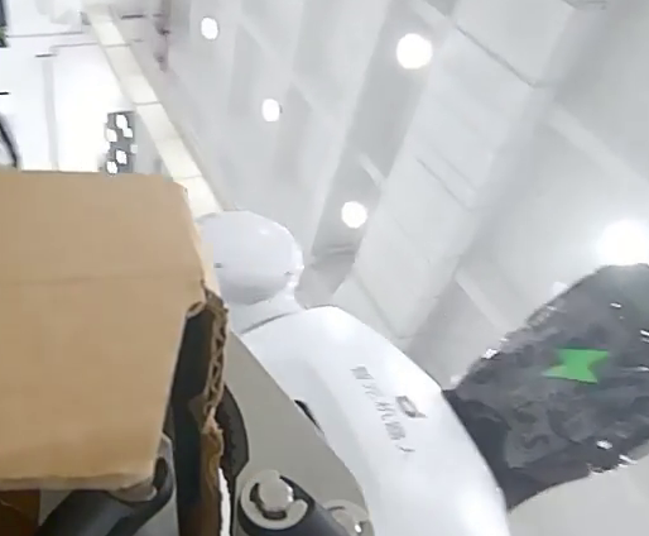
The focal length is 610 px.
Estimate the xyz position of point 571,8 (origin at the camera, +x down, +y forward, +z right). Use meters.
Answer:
(-1.523, 4.026, 1.435)

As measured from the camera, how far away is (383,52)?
15.529 feet

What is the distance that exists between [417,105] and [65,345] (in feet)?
16.911

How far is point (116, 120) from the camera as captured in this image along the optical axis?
6.565 metres

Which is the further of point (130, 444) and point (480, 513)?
point (480, 513)

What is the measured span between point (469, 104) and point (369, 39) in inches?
35.01

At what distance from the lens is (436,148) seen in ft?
16.162

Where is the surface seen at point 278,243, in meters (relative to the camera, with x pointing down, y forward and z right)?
(-0.024, 0.605, -0.045)

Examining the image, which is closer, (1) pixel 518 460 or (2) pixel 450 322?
(1) pixel 518 460

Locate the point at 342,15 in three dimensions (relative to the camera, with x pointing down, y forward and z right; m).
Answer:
(-1.971, 5.073, 0.127)

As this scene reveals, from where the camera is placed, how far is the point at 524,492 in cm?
57.2

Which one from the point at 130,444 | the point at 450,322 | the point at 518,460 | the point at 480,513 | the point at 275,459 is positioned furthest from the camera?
the point at 450,322

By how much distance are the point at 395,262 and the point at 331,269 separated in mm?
856

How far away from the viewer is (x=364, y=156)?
5308 millimetres

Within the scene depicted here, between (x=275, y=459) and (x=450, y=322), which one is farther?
(x=450, y=322)

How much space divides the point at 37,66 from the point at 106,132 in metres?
0.962

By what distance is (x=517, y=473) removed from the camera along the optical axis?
55.1cm

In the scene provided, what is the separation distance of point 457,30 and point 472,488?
4610 mm

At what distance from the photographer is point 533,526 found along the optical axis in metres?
4.584

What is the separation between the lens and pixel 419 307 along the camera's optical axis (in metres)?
5.361

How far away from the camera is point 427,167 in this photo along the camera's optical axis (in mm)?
5002

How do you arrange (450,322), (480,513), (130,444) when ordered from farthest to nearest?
1. (450,322)
2. (480,513)
3. (130,444)

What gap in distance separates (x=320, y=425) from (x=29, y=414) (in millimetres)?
368
